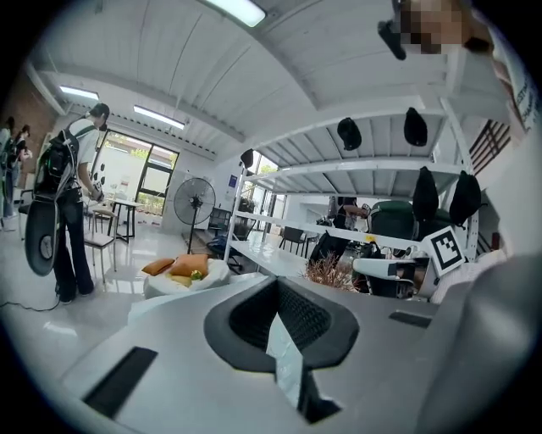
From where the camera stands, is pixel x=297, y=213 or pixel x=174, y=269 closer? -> Pixel x=174, y=269.
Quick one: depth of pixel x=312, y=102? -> 1.43 metres.
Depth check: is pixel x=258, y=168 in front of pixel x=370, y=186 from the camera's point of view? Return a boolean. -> False
